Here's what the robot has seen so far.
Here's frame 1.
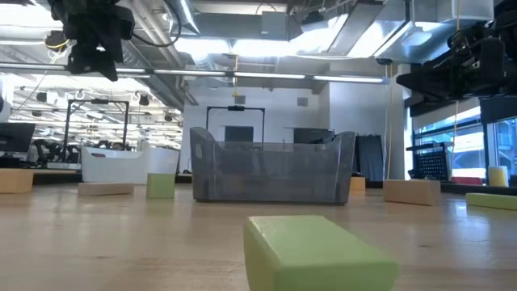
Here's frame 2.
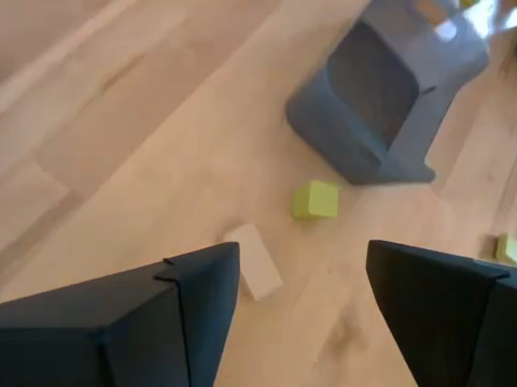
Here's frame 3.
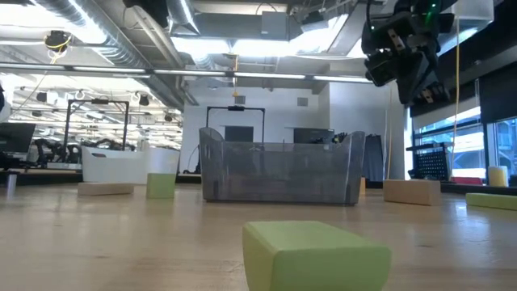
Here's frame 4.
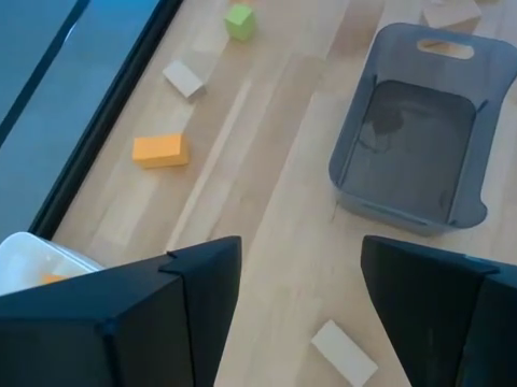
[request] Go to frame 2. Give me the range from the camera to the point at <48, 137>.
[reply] 24.7 centimeters from the camera.
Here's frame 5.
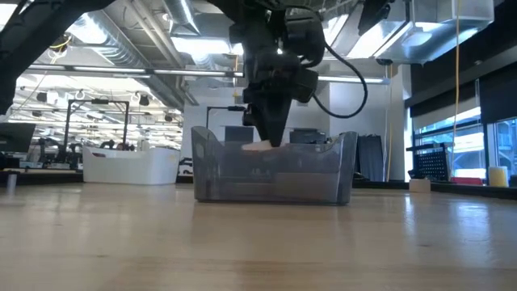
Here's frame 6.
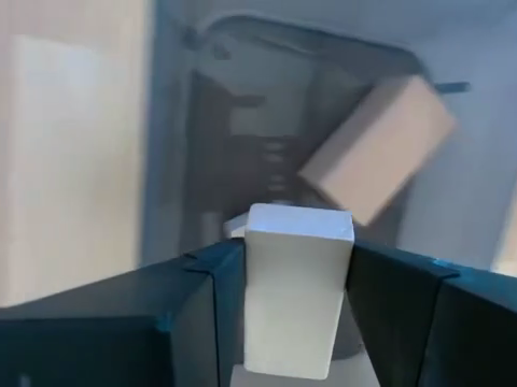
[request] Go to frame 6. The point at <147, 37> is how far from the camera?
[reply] I'd estimate 14.9 centimeters.
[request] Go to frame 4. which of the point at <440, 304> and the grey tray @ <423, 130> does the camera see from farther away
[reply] The grey tray @ <423, 130>, it's more distant.
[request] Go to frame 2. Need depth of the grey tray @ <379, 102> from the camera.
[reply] 39.3 centimeters or so.
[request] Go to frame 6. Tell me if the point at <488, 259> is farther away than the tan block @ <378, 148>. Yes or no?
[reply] Yes
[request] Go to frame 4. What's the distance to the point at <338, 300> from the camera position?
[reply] I'd say 35.6 centimeters.
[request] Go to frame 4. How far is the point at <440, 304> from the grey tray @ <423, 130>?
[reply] I'd say 37.5 centimeters.
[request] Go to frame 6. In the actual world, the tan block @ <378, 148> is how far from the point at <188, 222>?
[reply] About 9.3 centimeters, straight-line.
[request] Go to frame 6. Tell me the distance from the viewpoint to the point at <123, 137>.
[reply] 15.5 centimeters.
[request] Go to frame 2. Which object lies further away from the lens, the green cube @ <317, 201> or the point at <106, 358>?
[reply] That's the green cube @ <317, 201>.
